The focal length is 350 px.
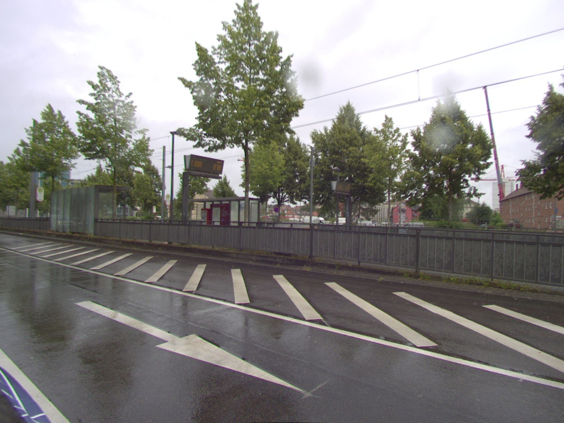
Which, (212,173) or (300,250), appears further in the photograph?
(212,173)

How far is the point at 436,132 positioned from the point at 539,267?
24879mm

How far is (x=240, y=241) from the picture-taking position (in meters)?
11.2

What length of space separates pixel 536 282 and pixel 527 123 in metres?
25.3

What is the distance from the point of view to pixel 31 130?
80.1 ft

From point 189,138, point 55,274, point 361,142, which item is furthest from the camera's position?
point 361,142

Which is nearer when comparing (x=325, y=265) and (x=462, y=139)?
(x=325, y=265)

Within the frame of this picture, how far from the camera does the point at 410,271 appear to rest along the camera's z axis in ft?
25.0

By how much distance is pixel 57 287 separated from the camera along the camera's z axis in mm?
7624

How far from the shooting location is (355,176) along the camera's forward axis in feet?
111

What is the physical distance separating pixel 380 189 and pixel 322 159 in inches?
237

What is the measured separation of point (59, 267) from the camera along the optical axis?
10814 millimetres

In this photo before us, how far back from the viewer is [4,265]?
11475mm

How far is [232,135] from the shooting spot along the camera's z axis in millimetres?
10578

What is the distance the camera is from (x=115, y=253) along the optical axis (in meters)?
14.8

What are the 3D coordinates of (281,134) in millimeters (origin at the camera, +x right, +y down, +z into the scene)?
(-3, -2384, 11244)

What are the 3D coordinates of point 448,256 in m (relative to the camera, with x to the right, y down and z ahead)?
(3.41, 0.88, 7.12)

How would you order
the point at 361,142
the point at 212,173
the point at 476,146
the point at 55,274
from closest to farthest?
the point at 55,274 → the point at 212,173 → the point at 476,146 → the point at 361,142

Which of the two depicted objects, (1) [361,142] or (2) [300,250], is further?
(1) [361,142]

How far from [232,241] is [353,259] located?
14.6 ft

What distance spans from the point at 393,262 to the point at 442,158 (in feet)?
74.6

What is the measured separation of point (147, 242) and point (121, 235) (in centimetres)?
231

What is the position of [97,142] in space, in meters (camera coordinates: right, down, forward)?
(-8.95, -3.26, 17.23)
